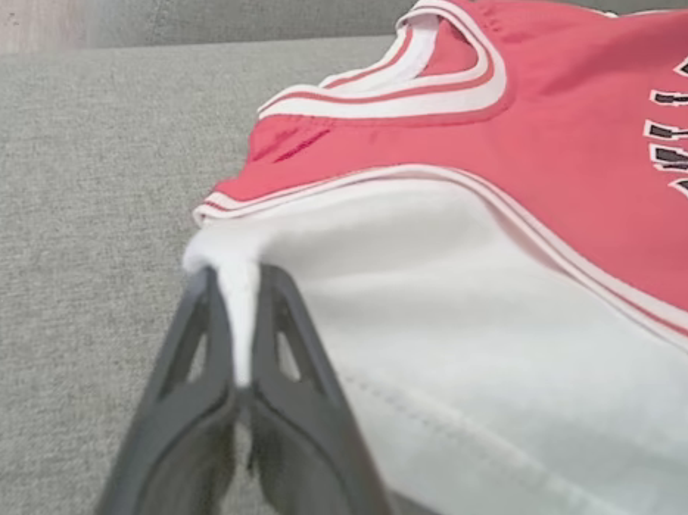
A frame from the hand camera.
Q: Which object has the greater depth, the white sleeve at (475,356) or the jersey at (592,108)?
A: The jersey
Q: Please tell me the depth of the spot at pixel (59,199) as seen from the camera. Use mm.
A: 215 millimetres
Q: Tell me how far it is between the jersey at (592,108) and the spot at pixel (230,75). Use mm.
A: 143 millimetres
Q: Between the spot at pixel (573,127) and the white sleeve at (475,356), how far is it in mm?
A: 167 millimetres
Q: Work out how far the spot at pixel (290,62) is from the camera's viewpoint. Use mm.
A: 314 millimetres
